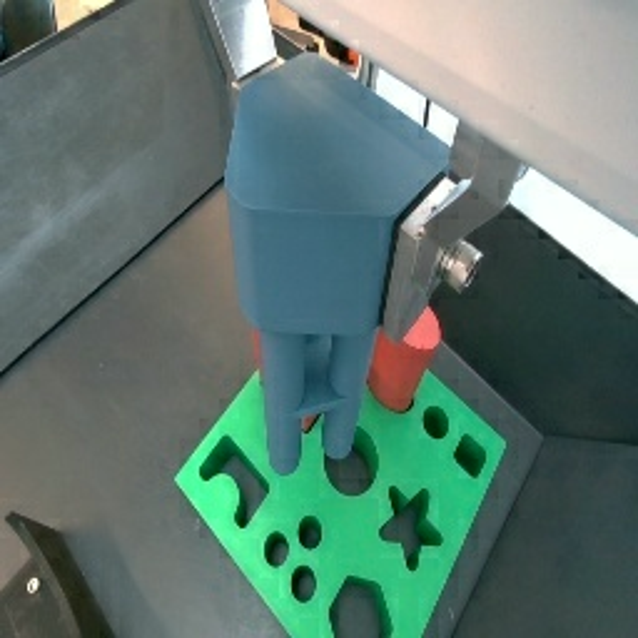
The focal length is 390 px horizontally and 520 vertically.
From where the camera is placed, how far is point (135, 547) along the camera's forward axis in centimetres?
38.5

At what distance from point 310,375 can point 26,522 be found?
1.028 ft

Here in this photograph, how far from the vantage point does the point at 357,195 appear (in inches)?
4.19

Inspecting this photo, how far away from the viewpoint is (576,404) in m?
0.40

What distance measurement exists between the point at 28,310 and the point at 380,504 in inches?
17.17

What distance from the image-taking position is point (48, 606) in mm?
358

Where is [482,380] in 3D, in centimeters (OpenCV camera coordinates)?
(20.5, 5.5, 46.5)

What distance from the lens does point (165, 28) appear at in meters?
0.53

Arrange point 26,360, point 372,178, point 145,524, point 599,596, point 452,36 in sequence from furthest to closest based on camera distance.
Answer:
point 26,360
point 145,524
point 599,596
point 372,178
point 452,36

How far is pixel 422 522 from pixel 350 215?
0.32 meters

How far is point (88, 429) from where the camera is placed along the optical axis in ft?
1.42

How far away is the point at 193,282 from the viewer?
20.14 inches

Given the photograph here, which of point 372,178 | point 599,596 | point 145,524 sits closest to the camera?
point 372,178

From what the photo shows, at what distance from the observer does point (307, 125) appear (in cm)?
12.1

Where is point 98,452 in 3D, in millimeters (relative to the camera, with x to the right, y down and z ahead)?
(-233, 109, 421)

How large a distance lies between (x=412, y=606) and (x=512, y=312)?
243mm

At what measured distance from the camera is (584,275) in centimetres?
34.8

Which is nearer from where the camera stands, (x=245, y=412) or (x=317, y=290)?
(x=317, y=290)

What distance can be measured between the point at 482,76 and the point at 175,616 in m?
0.41

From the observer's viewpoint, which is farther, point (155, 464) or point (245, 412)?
point (155, 464)

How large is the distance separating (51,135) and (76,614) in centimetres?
40.1

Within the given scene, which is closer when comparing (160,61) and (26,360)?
(26,360)

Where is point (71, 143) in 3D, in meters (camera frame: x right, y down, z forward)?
(-0.300, -0.164, 0.479)
